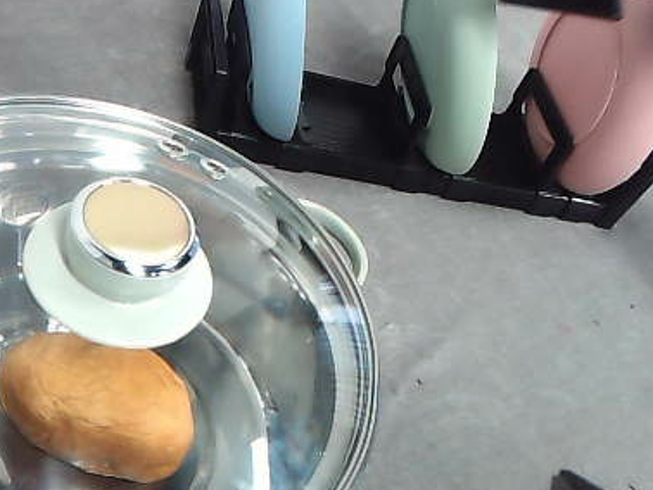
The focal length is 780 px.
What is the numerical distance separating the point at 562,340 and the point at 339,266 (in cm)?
31.2

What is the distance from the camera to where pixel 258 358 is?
0.429 meters

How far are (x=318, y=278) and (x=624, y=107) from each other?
364 millimetres

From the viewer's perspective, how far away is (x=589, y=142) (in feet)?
2.226

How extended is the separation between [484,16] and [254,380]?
31.7 cm

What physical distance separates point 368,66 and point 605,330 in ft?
1.129

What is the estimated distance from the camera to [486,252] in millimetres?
676

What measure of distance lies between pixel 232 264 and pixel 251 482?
0.374 ft

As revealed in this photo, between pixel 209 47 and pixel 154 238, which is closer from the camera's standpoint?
pixel 154 238

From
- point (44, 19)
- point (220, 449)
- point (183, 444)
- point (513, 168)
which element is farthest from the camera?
point (513, 168)

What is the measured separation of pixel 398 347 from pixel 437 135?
7.39 inches

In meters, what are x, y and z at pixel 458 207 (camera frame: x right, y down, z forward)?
(0.117, -0.032, 0.704)

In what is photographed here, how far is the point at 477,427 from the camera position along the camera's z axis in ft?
1.773

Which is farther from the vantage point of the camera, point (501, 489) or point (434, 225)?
point (434, 225)

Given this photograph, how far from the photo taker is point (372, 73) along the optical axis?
796 millimetres

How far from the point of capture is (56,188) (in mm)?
379

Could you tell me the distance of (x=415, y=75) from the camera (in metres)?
0.672

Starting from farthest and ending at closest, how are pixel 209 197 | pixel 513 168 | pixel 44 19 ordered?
pixel 513 168 > pixel 44 19 > pixel 209 197

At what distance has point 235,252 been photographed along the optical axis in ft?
1.324

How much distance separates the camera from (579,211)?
74.6cm

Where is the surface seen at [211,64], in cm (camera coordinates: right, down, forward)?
(-8.7, -13.5, 60.0)

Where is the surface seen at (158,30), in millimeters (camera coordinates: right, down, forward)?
(-151, -192, 717)
